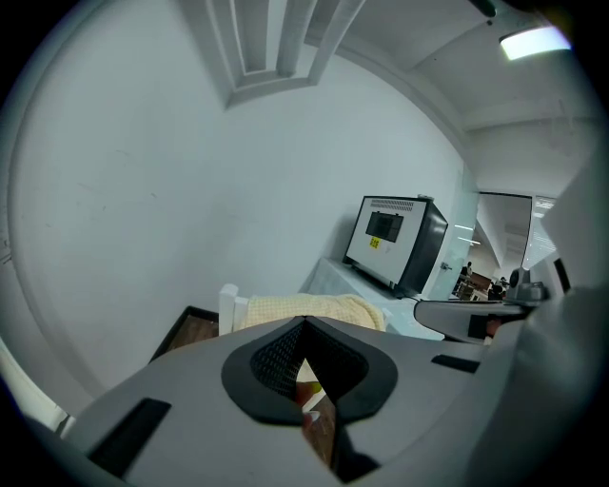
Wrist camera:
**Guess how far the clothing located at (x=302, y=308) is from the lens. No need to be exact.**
Around 23 cm

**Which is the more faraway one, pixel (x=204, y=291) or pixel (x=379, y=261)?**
Pixel (x=204, y=291)

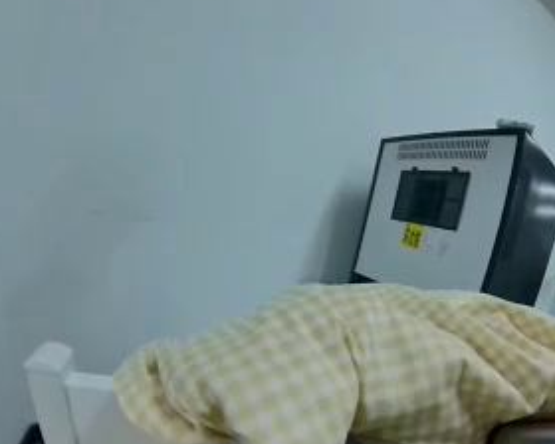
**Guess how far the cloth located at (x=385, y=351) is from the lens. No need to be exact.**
Around 9 cm

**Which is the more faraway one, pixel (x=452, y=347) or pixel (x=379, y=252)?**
Pixel (x=379, y=252)

